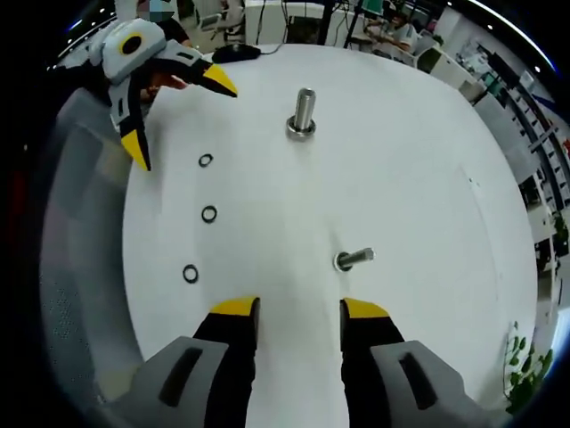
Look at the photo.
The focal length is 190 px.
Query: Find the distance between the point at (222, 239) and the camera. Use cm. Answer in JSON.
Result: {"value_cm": 17.4}
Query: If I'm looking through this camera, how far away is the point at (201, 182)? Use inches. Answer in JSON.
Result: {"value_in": 7.5}
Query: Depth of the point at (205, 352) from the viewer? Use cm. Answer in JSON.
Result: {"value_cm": 5.4}
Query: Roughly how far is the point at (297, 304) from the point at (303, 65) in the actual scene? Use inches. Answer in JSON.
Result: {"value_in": 16.5}
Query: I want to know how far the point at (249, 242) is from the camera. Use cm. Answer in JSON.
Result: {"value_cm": 17.6}
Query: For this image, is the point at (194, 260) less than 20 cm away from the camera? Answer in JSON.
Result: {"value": true}
